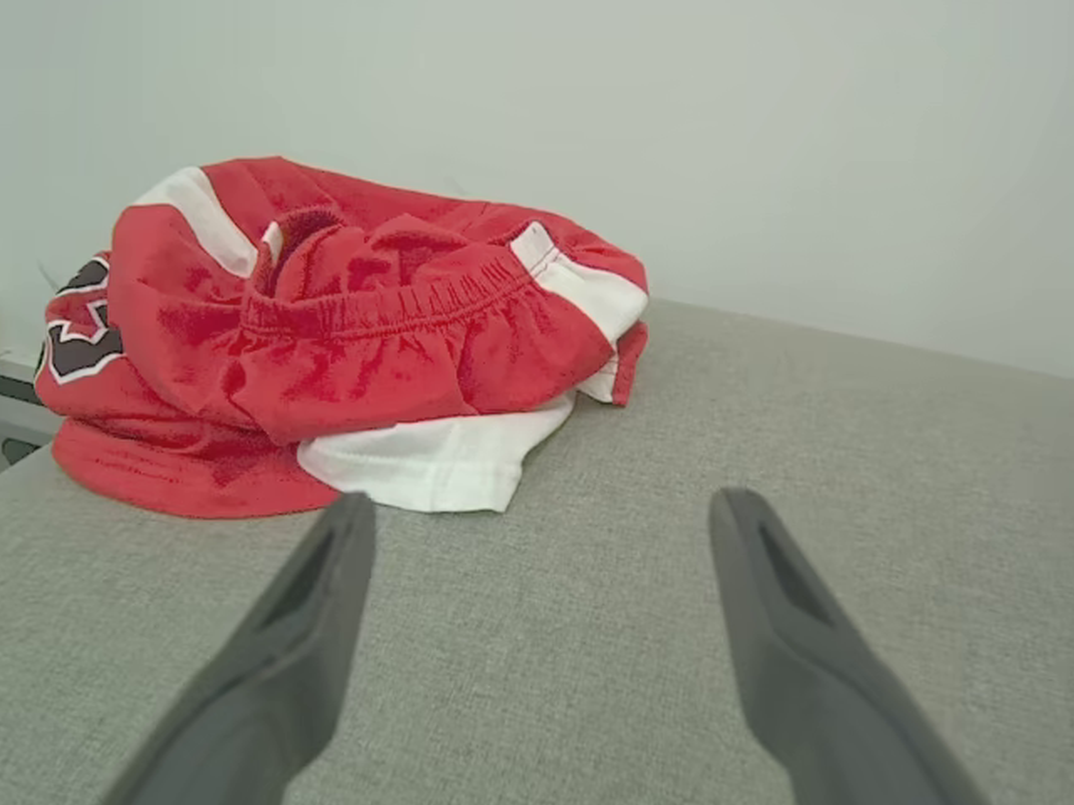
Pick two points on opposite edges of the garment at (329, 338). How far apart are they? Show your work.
Real span: about 26.6 cm
Edges: (44, 338), (646, 338)
Span in pixels = 646 - 44 = 602 px
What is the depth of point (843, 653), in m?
0.079
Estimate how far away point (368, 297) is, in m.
0.313
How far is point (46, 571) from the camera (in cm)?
28.5
